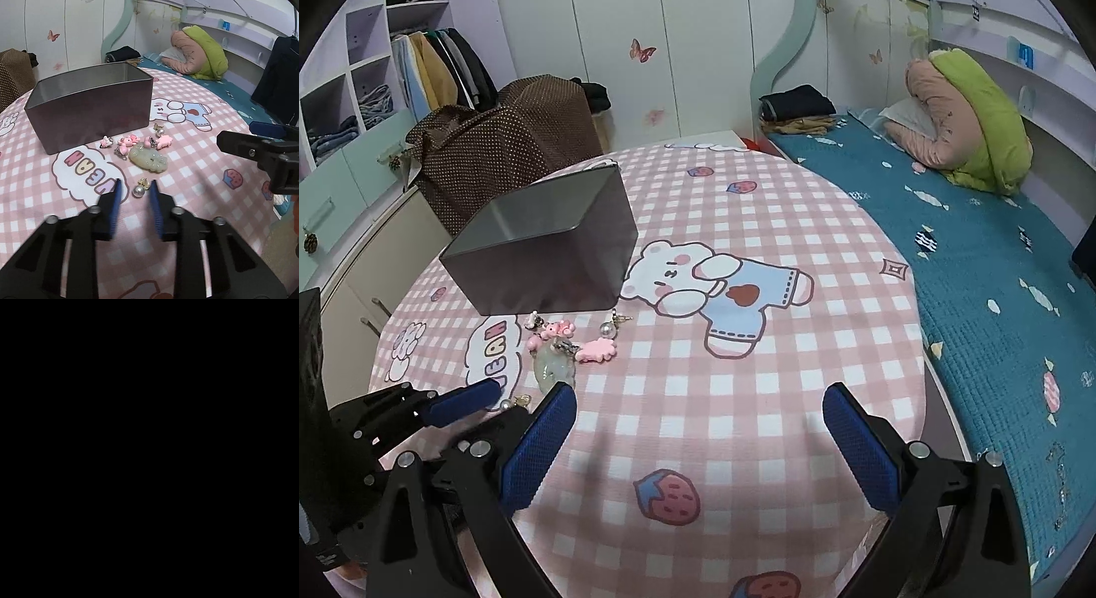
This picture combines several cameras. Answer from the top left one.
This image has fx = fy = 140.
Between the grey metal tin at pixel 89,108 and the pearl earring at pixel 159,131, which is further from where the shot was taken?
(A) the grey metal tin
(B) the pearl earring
(B)
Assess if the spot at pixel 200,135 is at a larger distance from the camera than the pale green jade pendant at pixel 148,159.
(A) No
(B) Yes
(B)
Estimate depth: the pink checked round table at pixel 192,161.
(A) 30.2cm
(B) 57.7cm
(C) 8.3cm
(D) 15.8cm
(D)
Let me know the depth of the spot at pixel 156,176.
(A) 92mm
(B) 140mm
(B)
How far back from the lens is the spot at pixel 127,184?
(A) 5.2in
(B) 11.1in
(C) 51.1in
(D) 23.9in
(A)
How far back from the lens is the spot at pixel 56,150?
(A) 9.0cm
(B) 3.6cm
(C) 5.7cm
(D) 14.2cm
(D)
